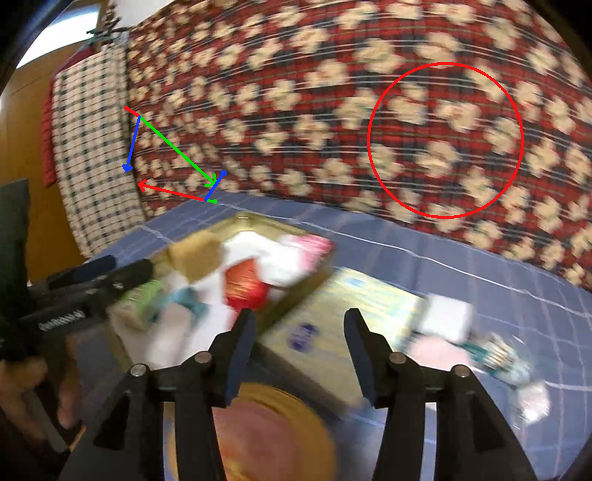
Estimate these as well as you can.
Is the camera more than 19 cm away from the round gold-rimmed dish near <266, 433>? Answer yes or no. no
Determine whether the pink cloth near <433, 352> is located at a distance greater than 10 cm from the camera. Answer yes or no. yes
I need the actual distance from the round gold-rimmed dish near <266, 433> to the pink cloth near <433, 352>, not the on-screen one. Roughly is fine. 16 cm
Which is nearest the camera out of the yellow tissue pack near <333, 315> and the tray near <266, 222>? the yellow tissue pack
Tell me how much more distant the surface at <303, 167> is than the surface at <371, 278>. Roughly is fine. 24 cm
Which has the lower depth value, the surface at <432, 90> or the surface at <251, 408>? the surface at <251, 408>
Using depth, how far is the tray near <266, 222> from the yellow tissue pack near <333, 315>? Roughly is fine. 23 cm
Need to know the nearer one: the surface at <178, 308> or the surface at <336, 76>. the surface at <178, 308>
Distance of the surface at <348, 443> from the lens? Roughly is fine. 14 cm
